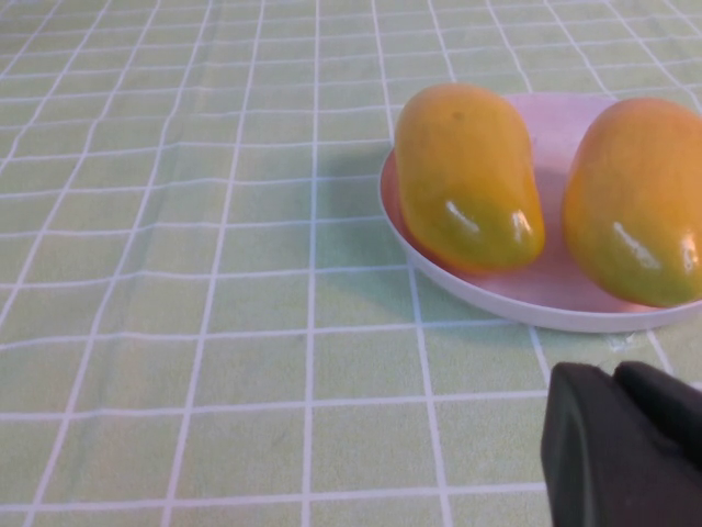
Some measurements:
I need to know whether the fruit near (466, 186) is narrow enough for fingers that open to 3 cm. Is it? no
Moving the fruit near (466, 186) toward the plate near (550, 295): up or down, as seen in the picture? down
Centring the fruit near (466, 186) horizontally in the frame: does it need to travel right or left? left
